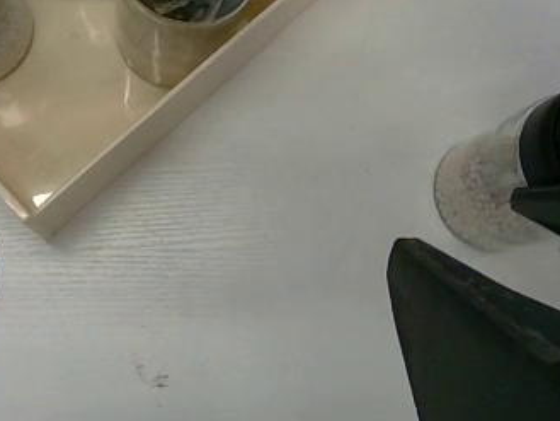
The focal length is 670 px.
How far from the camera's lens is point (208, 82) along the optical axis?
32.0 centimetres

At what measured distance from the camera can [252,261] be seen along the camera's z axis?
0.350m

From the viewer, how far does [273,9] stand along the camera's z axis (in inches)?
11.69

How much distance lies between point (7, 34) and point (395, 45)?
0.215m

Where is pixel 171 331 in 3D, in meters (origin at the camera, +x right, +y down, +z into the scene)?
(-0.055, 0.061, 0.335)

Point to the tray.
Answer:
(189,108)

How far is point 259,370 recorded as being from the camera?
341 millimetres

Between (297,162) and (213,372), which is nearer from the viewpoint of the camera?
(213,372)

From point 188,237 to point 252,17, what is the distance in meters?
0.116

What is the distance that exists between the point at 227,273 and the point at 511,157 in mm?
147

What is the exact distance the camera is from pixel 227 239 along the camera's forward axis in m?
0.348

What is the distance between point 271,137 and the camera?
0.363 metres

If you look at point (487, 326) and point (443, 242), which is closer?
point (487, 326)

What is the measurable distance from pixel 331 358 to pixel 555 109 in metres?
0.161

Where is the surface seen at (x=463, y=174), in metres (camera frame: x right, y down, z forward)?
(0.092, -0.018, 0.344)

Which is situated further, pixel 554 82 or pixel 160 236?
pixel 554 82

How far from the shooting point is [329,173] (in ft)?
1.203

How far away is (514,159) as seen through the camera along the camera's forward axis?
0.983ft
